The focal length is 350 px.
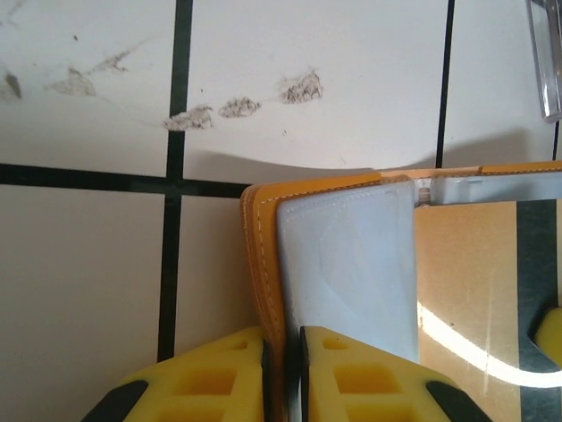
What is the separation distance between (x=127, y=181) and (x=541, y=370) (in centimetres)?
15.1

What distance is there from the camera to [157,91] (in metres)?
0.079

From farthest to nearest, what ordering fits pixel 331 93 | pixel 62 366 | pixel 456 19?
pixel 456 19 > pixel 331 93 > pixel 62 366

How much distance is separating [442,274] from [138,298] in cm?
9.7

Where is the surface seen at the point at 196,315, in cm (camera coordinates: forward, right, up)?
(8.8, -2.1, -2.6)

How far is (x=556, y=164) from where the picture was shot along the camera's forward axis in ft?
0.453

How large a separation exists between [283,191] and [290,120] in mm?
23

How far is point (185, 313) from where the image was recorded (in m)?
0.086

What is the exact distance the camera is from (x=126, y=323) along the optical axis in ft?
0.259

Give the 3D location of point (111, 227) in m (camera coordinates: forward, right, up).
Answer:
(0.076, -0.037, -0.004)

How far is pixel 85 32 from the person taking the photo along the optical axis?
7.1cm

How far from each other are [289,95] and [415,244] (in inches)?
2.55

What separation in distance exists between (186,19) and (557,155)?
0.203 meters

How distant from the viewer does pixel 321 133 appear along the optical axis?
104 millimetres

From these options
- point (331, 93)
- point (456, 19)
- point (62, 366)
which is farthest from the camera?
point (456, 19)

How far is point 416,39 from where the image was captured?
0.407 ft

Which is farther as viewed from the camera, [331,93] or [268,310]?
[331,93]

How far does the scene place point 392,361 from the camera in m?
0.071

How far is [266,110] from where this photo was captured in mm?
94

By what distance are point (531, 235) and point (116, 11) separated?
138 mm

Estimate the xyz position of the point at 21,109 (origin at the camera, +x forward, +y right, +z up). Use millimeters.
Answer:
(67, -49, 19)

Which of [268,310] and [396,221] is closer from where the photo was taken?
[268,310]

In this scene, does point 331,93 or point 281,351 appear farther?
point 331,93
